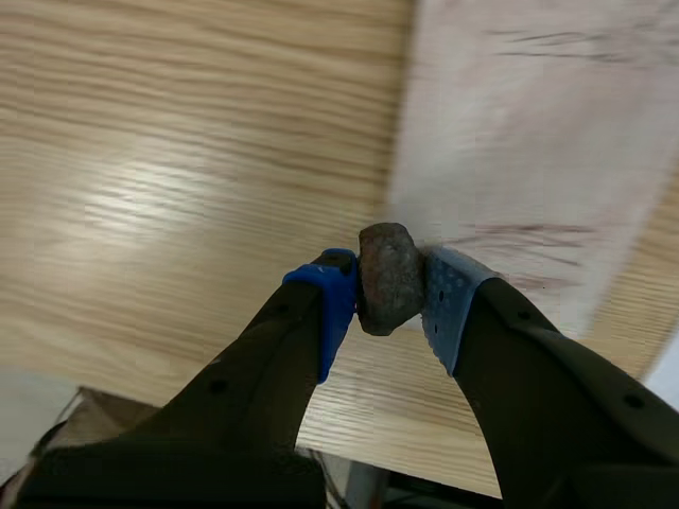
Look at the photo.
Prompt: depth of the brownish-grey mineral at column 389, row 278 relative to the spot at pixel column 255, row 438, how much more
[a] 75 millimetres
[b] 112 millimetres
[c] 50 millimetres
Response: [c]

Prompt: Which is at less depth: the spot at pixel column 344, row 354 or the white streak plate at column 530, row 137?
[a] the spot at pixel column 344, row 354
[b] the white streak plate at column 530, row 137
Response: [b]

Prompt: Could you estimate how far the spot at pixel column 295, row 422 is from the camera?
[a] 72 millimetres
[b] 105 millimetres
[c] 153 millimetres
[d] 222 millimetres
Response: [b]

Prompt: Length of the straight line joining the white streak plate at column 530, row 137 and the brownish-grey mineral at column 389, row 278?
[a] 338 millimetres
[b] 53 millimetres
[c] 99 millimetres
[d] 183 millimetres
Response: [b]

